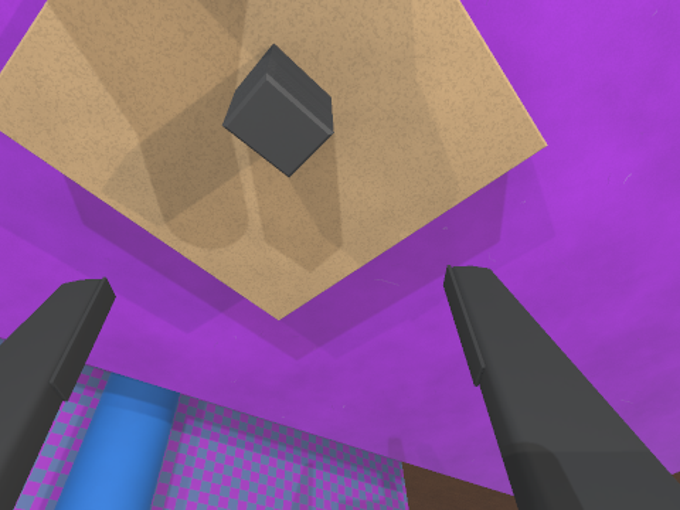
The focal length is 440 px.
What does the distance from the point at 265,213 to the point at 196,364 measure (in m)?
0.168

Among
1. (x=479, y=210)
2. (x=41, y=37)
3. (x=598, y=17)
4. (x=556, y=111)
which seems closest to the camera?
(x=41, y=37)

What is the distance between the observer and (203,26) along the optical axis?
0.450 ft

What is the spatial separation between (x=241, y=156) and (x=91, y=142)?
2.14 inches

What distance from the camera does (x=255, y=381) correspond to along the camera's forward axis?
32.1 centimetres

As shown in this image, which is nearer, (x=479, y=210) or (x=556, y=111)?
(x=556, y=111)

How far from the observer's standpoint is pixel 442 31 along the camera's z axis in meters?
0.142

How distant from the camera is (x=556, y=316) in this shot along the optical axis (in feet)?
0.945

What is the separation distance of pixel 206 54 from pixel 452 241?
0.515 feet

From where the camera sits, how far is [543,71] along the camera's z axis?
0.187 metres

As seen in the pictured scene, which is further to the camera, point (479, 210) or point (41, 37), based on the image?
point (479, 210)

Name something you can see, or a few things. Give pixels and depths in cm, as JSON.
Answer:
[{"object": "box", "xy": [214, 196], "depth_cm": 17.7}, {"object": "block", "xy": [281, 112], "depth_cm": 12.5}]

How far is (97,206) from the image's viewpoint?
8.61 inches

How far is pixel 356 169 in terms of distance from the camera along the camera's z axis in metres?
0.172

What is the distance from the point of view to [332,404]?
0.344 metres

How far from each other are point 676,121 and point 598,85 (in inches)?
1.78

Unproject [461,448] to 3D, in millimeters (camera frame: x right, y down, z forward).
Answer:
(108, 173, 399)

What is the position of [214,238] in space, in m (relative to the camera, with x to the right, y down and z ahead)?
(-0.055, -0.007, 0.191)
